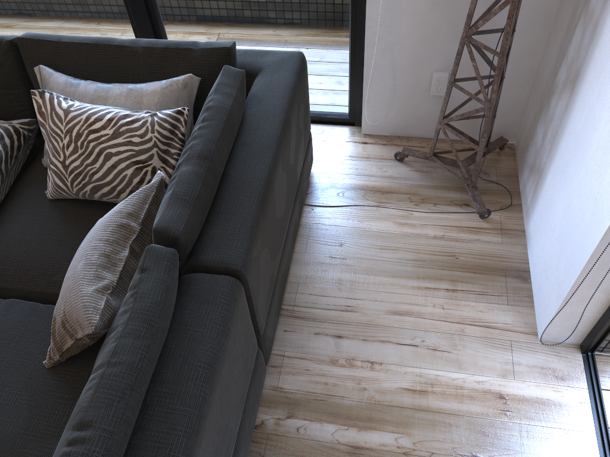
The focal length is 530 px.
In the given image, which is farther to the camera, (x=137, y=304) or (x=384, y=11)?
(x=384, y=11)

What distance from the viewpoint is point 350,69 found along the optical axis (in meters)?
2.29

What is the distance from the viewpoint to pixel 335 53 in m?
2.26

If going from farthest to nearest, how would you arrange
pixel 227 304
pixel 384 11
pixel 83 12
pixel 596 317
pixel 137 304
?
pixel 83 12 > pixel 384 11 > pixel 596 317 > pixel 227 304 > pixel 137 304

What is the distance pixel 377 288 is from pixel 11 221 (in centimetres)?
127

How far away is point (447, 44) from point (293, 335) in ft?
4.15

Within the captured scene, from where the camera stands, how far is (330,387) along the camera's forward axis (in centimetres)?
171

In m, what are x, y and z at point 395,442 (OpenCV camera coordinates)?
(0.27, 0.62, 1.59)

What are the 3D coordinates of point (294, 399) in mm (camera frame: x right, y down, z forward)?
(-33, 522, 1690)

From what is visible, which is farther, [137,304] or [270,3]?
[270,3]

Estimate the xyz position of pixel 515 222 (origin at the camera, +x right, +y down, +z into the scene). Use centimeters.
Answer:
(83, -6, 209)

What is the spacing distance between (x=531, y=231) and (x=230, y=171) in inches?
46.1

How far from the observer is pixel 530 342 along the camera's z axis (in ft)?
5.80

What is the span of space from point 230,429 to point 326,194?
1.17m

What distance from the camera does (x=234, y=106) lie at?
1.57m

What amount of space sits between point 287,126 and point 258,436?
97 cm

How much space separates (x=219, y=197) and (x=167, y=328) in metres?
0.43

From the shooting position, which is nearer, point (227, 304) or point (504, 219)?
point (227, 304)

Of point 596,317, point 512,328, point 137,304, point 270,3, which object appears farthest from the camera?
point 270,3

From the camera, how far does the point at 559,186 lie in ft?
5.61

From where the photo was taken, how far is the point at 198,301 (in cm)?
125

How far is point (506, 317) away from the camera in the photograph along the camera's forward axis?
6.01ft

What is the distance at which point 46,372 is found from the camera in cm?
139
